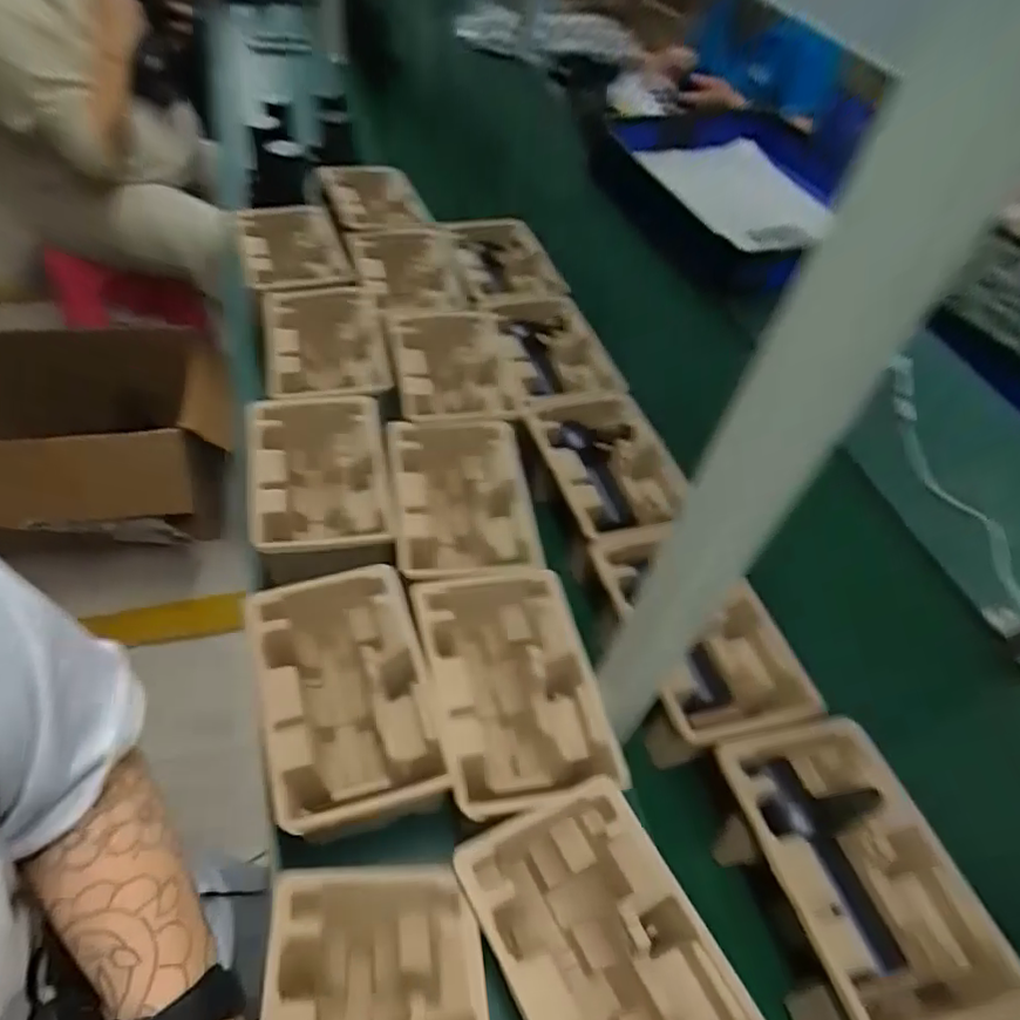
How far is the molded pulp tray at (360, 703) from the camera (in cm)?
62.7
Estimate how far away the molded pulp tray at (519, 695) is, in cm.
64.0
